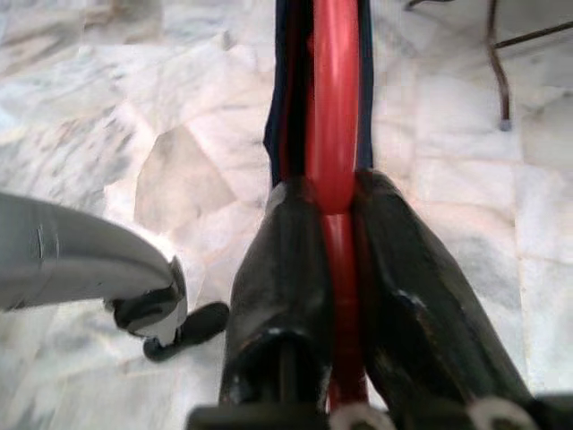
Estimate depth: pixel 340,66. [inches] 2.7 inches
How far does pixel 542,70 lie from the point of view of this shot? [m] 0.978 meters
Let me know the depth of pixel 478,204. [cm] 84.2 centimeters
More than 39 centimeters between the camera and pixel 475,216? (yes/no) yes
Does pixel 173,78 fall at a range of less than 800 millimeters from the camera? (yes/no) no
